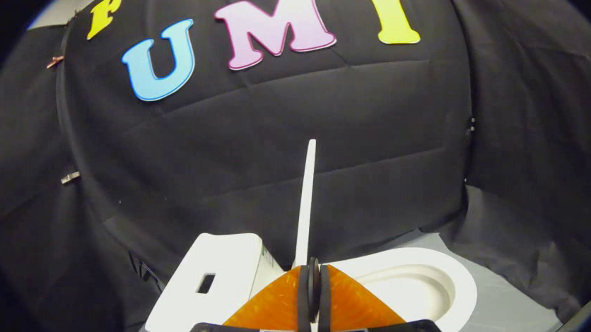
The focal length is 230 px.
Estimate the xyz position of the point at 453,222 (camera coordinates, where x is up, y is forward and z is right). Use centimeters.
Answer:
(-38.7, 107.3, 93.1)

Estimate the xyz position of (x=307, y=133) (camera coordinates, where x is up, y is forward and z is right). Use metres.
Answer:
(0.130, 0.795, 0.040)

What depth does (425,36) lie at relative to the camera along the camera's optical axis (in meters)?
0.617

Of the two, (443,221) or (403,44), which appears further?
(443,221)

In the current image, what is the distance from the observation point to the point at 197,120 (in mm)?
750

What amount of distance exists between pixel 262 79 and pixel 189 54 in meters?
0.296

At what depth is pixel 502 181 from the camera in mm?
666

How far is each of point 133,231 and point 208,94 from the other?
844mm

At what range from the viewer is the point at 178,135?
2.514ft

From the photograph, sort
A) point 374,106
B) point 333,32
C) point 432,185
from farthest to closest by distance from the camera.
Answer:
1. point 432,185
2. point 374,106
3. point 333,32

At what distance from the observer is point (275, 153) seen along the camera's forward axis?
0.824 m

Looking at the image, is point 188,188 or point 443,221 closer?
point 188,188

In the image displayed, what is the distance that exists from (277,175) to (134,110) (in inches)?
25.94

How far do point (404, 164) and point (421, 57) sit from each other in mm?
506

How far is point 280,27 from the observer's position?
0.625 m

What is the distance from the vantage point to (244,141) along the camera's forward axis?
79.7 centimetres

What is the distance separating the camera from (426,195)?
3.096ft

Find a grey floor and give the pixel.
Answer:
[507, 323]

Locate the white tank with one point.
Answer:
[215, 292]
